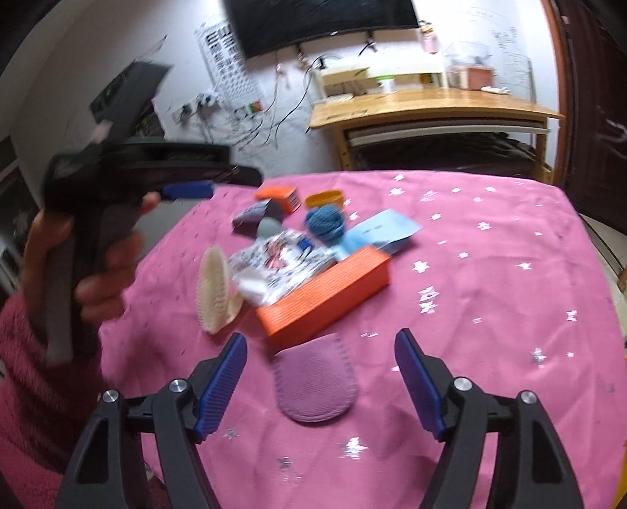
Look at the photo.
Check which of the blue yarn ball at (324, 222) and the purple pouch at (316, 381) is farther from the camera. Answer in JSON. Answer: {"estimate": "blue yarn ball"}
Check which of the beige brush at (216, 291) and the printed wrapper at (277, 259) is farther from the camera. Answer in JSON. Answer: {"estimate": "printed wrapper"}
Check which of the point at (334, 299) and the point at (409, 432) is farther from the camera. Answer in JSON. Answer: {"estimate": "point at (334, 299)"}
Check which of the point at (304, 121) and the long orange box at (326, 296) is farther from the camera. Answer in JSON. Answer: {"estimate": "point at (304, 121)"}
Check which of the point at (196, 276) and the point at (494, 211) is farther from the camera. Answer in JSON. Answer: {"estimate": "point at (196, 276)"}
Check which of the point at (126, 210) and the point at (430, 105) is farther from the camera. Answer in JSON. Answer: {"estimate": "point at (430, 105)"}
